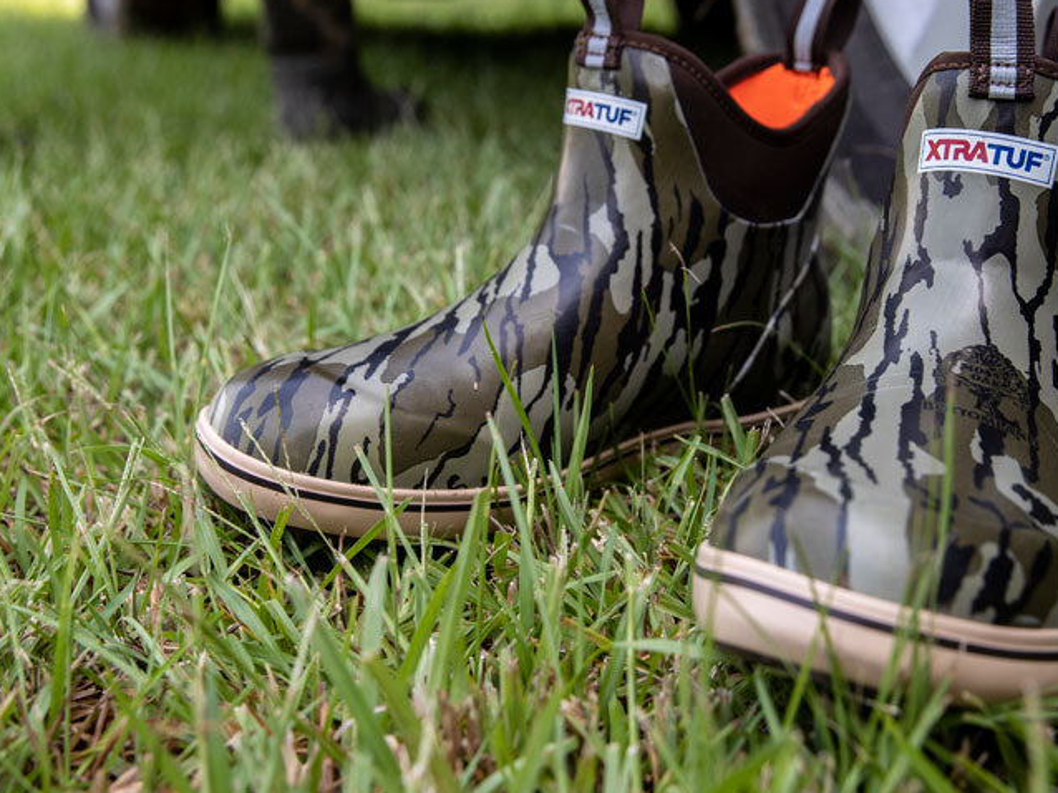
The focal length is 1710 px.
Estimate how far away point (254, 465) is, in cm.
56.3
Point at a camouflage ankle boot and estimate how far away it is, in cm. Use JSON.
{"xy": [959, 394], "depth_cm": 51.5}
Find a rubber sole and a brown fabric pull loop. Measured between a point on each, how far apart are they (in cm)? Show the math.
Rubber sole: pixel (377, 503), depth ≈ 56.3 cm
Brown fabric pull loop: pixel (1000, 24), depth ≈ 53.8 cm
Difference in the image plane ≈ 25.2 cm
Depth difference = 56.3 − 53.8 = 2.5 cm
Straight-line distance = √(difference in the image plane² + depth difference²) = √(25.2² + 2.5²) = 25.3 cm
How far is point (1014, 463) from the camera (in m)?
0.49
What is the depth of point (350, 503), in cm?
56.2
